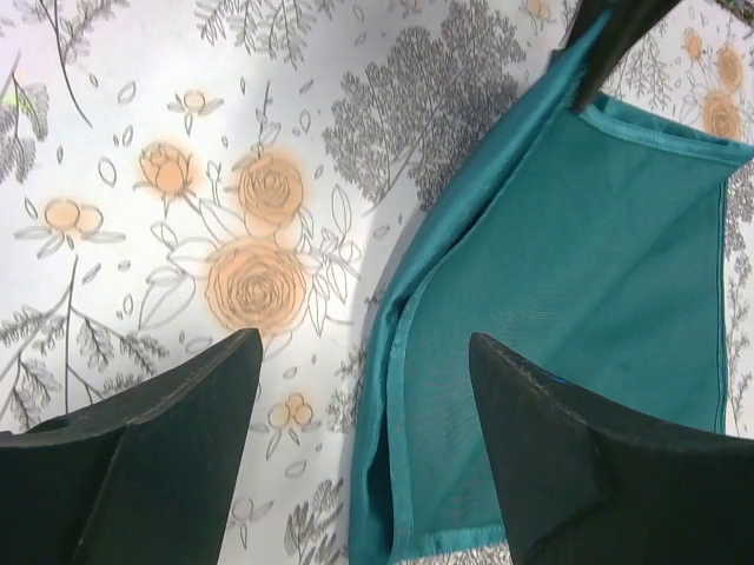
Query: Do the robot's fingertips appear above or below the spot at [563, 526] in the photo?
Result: Above.
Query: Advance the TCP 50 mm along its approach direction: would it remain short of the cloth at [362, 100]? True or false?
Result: True.
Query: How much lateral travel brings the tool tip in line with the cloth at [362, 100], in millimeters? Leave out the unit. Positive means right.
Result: -2
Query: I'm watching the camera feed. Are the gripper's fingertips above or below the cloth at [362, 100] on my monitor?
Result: Below.
